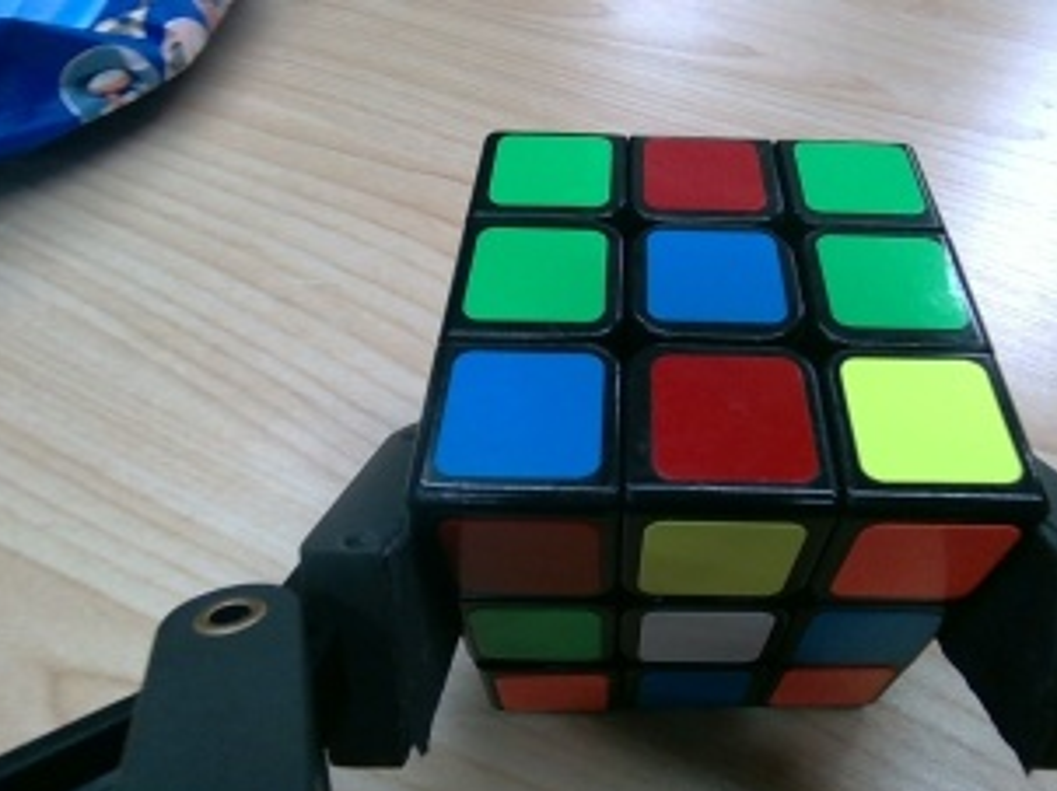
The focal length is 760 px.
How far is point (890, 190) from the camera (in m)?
0.083
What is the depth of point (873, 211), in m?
0.081
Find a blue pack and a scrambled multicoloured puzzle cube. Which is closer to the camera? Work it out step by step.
Blue pack: at (8, 68), depth ≈ 16.2 cm
Scrambled multicoloured puzzle cube: at (726, 481), depth ≈ 6.0 cm
Compare the depths: 6.0 < 16.2
Closer: scrambled multicoloured puzzle cube
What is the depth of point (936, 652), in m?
0.116
